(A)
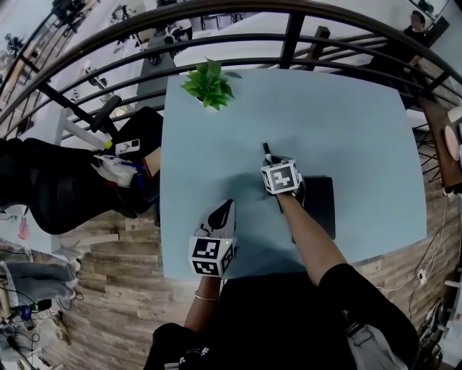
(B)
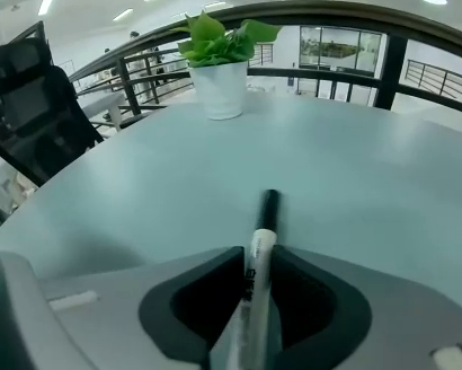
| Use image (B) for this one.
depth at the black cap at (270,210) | 5.2 in |
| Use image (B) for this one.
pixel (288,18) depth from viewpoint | 14.6 in |
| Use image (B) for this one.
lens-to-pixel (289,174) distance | 7.1 in |
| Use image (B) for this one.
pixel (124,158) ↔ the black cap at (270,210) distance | 9.5 in |
